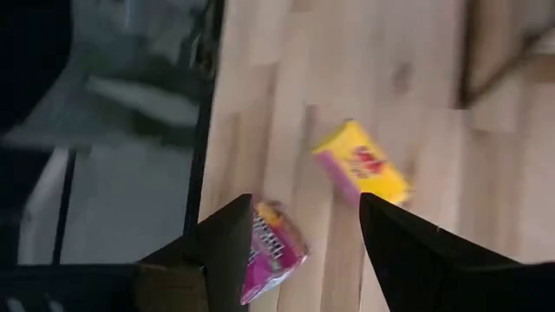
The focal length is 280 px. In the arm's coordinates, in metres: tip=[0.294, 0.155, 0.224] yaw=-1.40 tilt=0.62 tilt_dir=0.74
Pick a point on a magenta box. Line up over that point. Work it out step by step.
Magenta box: at (273, 247)
Where the gripper would land: (364, 200)
Error right in the image ≈ -0.075 m
Error up in the image ≈ -0.043 m
Image right, in the arm's axes = (cos(yaw), sin(yaw)) = (cos(-1.40), sin(-1.40)) = (0.170, -0.985)
Image up, in the arm's axes = (-sin(yaw), cos(yaw)) = (0.985, 0.170)
Move = error right · image right + error up · image up = -0.075 · (0.170, -0.985) + (-0.043) · (0.985, 0.170) = (-0.055, 0.067) m
Target = tip + move = (0.294, 0.155) + (-0.055, 0.067) = (0.239, 0.222) m
Distance to move = √((-0.055)² + 0.067²) = 0.087 m
Lined up already (within 0.02 m)? 0.087 ≥ 0.02, so no
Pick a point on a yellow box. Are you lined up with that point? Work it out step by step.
Yellow box: at (362, 165)
Where the gripper would land: (364, 200)
Error right in the image ≈ 0.011 m
Error up in the image ≈ 0.027 m
Image right, in the arm's axes = (cos(yaw), sin(yaw)) = (cos(-1.40), sin(-1.40)) = (0.170, -0.985)
Image up, in the arm's axes = (-sin(yaw), cos(yaw)) = (0.985, 0.170)
Move = error right · image right + error up · image up = 0.011 · (0.170, -0.985) + 0.027 · (0.985, 0.170) = (0.028, -0.006) m
Target = tip + move = (0.294, 0.155) + (0.028, -0.006) = (0.322, 0.149) m
Distance to move = √(0.028² + (-0.006)²) = 0.029 m
Lined up (within 0.02 m)? 0.029 ≥ 0.02, so no
